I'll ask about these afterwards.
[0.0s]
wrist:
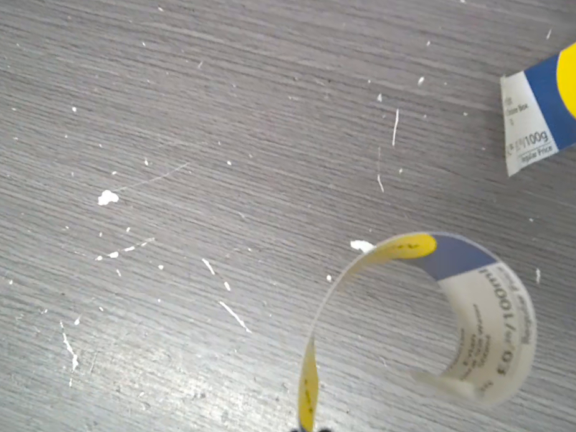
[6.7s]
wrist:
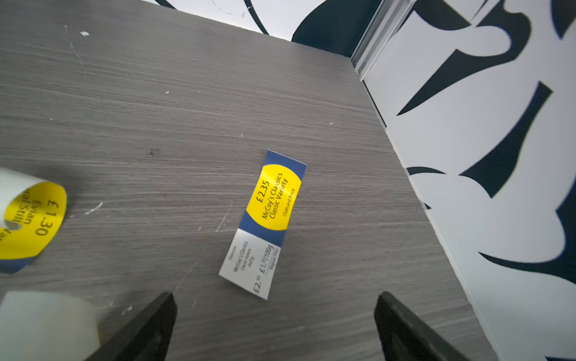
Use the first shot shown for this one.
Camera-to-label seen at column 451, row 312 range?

around 18.8 centimetres

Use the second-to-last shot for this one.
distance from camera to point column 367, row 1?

around 20.1 centimetres

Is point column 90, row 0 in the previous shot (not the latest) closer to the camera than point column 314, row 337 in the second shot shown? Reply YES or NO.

NO

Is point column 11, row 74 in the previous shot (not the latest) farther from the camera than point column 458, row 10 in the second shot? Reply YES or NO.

NO

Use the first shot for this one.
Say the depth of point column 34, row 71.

around 23.5 centimetres

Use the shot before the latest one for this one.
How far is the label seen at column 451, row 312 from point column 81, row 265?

around 18.6 centimetres

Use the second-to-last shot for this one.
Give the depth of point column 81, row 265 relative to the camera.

around 22.5 centimetres

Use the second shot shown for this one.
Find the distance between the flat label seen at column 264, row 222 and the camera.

around 17.7 centimetres

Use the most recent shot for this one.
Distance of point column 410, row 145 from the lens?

around 38.1 centimetres

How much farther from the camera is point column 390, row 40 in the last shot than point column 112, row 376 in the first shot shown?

19.3 centimetres

